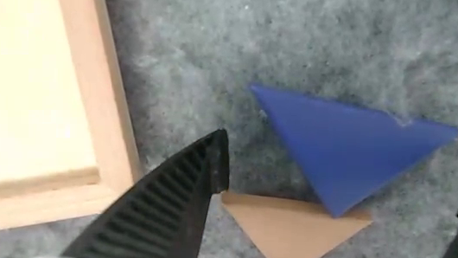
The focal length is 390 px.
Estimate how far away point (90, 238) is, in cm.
7.9
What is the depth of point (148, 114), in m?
0.123
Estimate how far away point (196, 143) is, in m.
0.109
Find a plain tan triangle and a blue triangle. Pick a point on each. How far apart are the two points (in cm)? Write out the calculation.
Plain tan triangle: at (293, 233), depth ≈ 12.1 cm
Blue triangle: at (350, 149), depth ≈ 11.7 cm
Gap across the image ≈ 3.1 cm
Depth gap = 12.1 - 11.7 = 0.4 cm
Total distance = √(gap across the image² + depth gap²) = √(3.1² + 0.4²) = 3.1 cm
